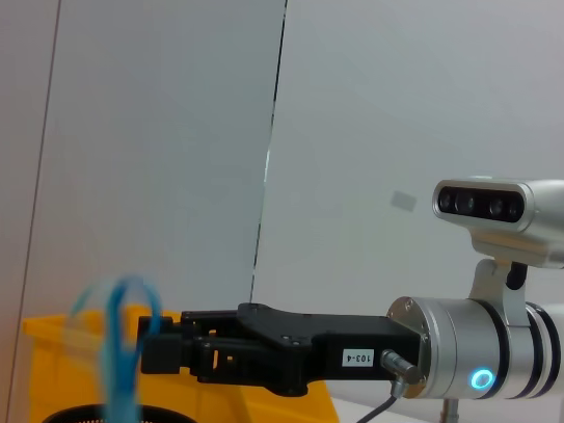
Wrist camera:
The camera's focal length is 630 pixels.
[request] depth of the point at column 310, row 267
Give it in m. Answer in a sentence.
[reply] The point at column 310, row 267 lies at roughly 0.854 m from the camera.
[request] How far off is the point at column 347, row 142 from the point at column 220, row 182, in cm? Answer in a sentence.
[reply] The distance separating the point at column 220, row 182 and the point at column 347, row 142 is roughly 18.3 cm.
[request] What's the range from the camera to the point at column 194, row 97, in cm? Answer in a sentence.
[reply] Along the camera's viewing axis, the point at column 194, row 97 is 71.6 cm out.
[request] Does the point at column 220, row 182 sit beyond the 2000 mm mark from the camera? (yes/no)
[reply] No
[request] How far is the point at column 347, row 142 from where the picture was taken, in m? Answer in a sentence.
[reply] The point at column 347, row 142 is at a depth of 0.845 m.
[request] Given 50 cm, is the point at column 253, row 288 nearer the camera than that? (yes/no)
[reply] No
